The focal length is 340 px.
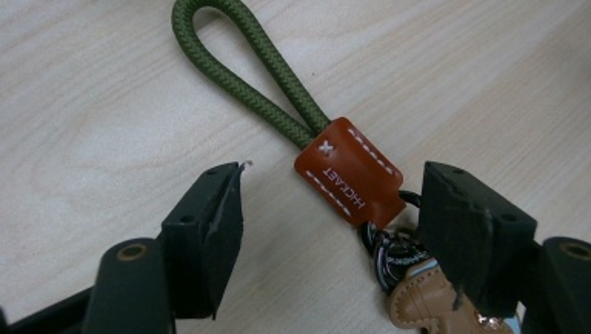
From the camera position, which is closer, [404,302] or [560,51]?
[404,302]

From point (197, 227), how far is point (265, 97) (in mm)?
61

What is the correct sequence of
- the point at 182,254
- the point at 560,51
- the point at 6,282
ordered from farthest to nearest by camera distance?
the point at 560,51, the point at 6,282, the point at 182,254

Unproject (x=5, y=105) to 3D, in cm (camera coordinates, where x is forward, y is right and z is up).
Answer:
(11.0, -9.4, 2.0)

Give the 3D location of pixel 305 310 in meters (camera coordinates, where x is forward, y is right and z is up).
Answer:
(0.118, 0.004, -0.050)

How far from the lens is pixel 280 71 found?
11.4 centimetres

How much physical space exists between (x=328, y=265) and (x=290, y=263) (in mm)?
14

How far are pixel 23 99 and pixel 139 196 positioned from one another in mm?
49

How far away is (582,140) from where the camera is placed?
0.142 meters

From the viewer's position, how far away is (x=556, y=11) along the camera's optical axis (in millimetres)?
146

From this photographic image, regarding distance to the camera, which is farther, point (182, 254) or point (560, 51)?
point (560, 51)

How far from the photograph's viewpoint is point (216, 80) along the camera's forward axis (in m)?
0.114

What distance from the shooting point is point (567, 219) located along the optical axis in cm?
13.7

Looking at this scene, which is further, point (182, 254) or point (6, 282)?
point (6, 282)

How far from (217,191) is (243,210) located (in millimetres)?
39

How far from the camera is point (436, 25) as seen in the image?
0.136 meters

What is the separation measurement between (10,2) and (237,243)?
112 millimetres

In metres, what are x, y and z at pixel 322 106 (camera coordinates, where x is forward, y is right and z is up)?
(0.126, 0.010, 0.023)

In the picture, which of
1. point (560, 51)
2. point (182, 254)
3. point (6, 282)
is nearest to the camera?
point (182, 254)

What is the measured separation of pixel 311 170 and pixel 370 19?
0.067m

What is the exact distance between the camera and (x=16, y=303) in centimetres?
10.6

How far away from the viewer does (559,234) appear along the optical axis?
0.447 feet

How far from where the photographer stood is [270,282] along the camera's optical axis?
117 mm
